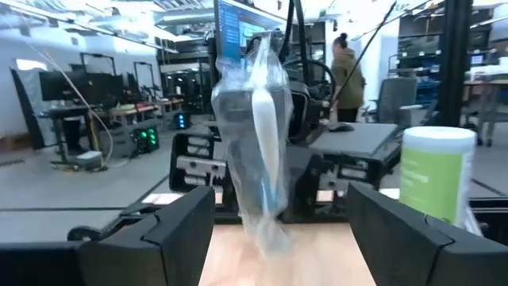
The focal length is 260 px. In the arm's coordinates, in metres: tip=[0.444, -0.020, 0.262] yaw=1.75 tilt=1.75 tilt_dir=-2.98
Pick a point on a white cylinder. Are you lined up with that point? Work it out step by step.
White cylinder: at (438, 147)
Going straight down, the gripper lands: below the image
Error right in the image ≈ 0.286 m
Error up in the image ≈ 0.306 m
Image right, in the arm's axes = (cos(yaw), sin(yaw)) = (cos(1.75), sin(1.75)) = (-0.178, 0.984)
Image up, in the arm's axes = (-sin(yaw), cos(yaw)) = (-0.984, -0.178)
Move = error right × image right + error up × image up = 0.286 × (-0.178, 0.984) + 0.306 × (-0.984, -0.178) = (-0.352, 0.227) m
New position = tip + move = (0.444, -0.020) + (-0.352, 0.227) = (0.092, 0.207) m
Length of the move = √((-0.352)² + 0.227²) = 0.419 m
Lined up (within 0.02 m)? 0.419 ≥ 0.02, so no
